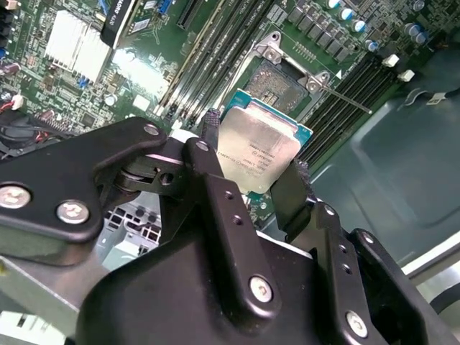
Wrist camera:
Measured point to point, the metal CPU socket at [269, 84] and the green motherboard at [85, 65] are 160 millimetres apart.
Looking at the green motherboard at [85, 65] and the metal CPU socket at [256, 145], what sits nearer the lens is the metal CPU socket.
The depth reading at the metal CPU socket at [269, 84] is 253 millimetres.
